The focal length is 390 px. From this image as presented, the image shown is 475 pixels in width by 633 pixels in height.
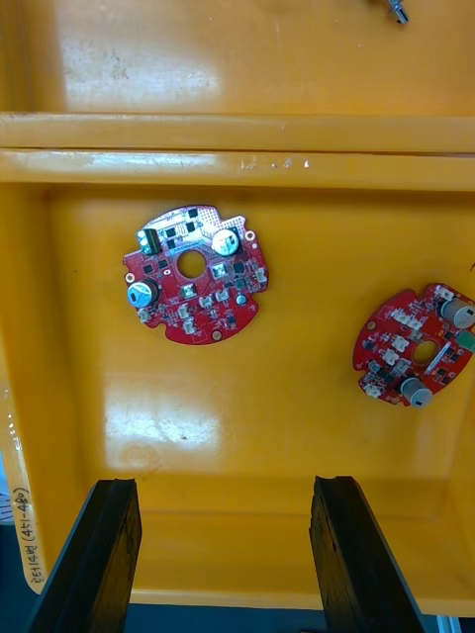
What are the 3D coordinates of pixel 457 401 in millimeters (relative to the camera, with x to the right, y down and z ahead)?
(174, 71, 292)

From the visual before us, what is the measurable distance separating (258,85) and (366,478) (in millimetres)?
302

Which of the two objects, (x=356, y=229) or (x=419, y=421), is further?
(x=419, y=421)

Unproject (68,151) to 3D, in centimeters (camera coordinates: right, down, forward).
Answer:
(-7.6, -7.4, 18.3)

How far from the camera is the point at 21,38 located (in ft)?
0.73

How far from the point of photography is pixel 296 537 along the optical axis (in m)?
0.32

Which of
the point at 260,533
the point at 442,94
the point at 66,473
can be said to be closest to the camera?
the point at 442,94

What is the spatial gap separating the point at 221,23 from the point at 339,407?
266 mm

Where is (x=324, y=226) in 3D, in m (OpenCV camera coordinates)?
(0.062, -0.052, 0.252)

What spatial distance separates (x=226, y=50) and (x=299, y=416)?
0.25 meters

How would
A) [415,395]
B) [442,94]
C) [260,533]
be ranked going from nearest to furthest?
1. [442,94]
2. [415,395]
3. [260,533]

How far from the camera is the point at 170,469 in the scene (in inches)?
12.60

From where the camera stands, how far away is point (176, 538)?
31.3 centimetres

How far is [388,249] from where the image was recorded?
0.839 feet

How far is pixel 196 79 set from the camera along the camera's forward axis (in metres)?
0.23

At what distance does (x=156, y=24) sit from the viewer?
0.22 metres

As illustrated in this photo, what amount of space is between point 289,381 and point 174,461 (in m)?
0.12

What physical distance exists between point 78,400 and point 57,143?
0.639 ft

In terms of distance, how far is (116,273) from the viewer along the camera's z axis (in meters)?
0.27

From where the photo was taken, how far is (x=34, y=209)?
0.24m

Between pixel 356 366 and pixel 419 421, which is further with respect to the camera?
pixel 419 421

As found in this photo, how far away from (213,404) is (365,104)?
0.742ft
